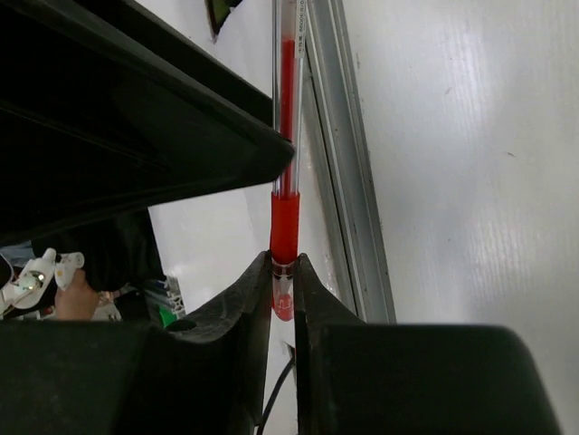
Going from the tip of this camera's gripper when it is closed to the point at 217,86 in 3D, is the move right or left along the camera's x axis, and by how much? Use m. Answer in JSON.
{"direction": "left", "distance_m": 0.024}

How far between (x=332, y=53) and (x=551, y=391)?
11.74 inches

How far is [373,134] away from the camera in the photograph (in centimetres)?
29.3

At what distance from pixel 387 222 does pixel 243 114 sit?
228mm

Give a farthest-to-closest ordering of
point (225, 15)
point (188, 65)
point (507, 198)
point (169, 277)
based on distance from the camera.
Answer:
point (169, 277) → point (225, 15) → point (507, 198) → point (188, 65)

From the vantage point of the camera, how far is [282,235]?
5.14 inches

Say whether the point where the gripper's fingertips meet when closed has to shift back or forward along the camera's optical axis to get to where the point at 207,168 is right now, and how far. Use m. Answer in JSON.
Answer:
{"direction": "back", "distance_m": 0.051}

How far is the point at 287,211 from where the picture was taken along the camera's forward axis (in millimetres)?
125

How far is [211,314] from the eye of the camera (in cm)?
8.3

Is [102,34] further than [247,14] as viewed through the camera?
No

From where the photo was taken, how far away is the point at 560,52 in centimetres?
18.7

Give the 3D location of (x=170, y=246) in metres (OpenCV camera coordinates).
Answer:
(-0.271, 0.066, 0.756)

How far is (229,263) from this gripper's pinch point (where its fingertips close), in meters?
0.42

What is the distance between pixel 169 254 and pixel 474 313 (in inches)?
25.96

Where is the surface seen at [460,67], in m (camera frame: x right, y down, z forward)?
(0.106, -0.095, 0.228)

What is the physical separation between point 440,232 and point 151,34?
22.6 centimetres

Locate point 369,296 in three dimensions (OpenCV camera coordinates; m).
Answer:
(0.068, 0.077, 0.337)

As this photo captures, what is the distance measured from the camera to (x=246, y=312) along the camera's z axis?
0.276 feet

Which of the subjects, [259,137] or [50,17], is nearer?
[50,17]

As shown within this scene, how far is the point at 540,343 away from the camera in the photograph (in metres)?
0.23

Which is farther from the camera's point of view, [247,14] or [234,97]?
[247,14]

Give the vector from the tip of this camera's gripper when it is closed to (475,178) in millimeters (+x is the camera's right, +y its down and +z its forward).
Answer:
(125, -44, 87)

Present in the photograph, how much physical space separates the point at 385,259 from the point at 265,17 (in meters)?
0.26

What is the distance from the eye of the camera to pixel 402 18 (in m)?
0.25

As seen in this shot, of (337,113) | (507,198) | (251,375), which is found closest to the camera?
(251,375)

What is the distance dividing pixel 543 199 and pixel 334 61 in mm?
196

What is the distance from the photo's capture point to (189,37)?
1.613 feet
